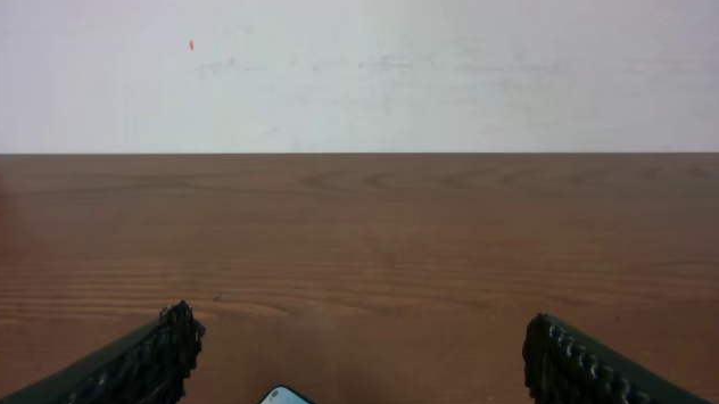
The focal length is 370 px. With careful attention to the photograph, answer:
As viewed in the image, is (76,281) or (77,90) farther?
(77,90)

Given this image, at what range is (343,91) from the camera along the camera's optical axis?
57.7cm

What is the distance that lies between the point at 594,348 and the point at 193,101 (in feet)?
1.999

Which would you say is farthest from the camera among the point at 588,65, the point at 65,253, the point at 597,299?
the point at 588,65

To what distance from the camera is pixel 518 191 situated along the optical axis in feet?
1.707

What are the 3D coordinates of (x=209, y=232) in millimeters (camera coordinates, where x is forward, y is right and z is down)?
(418, -169, 35)

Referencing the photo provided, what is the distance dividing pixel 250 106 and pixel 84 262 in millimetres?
315

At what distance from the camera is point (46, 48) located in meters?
0.520

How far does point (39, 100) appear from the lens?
553mm

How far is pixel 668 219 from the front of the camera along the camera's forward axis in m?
0.466

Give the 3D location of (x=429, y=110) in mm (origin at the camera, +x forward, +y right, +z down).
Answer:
(602, 114, -148)

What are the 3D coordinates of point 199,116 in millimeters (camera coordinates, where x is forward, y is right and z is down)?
(580, -251, -134)

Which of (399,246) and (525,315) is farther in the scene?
(399,246)

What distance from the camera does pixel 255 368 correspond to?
0.894 ft

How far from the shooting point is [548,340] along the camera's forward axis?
0.280 ft

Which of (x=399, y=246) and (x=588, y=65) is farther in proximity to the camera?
(x=588, y=65)

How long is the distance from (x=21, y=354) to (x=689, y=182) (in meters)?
0.826

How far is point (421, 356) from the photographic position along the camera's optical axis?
0.933 ft

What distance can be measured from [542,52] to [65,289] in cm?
67.6

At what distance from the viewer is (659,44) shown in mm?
576

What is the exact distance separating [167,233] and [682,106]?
82.7 cm

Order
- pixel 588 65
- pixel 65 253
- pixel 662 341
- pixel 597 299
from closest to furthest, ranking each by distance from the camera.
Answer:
1. pixel 662 341
2. pixel 597 299
3. pixel 65 253
4. pixel 588 65

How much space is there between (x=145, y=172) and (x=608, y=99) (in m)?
0.749
